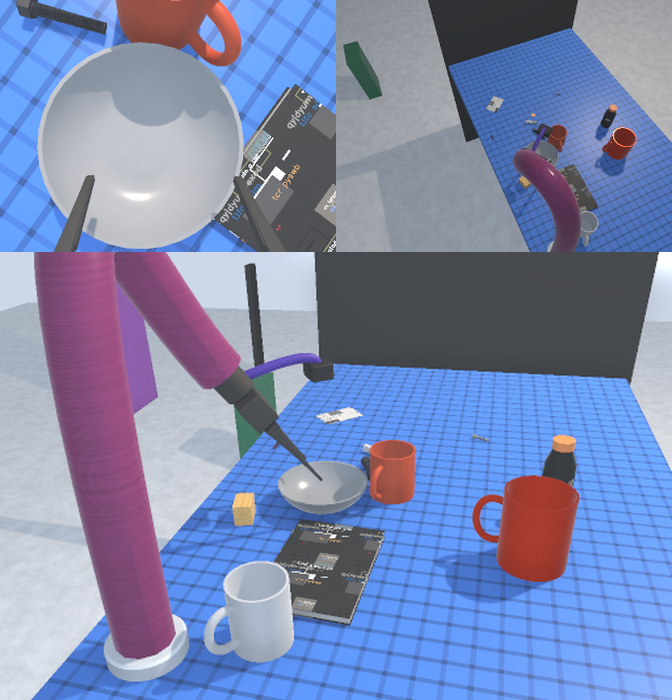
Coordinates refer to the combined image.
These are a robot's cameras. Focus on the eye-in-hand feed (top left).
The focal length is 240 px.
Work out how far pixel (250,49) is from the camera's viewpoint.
0.218 m.
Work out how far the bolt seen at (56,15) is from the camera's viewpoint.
0.188 m.
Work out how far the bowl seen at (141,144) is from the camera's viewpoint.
0.197 m.
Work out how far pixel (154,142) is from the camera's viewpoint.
0.198 m.
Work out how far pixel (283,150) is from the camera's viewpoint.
0.204 m.
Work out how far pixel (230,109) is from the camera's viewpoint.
0.175 m.
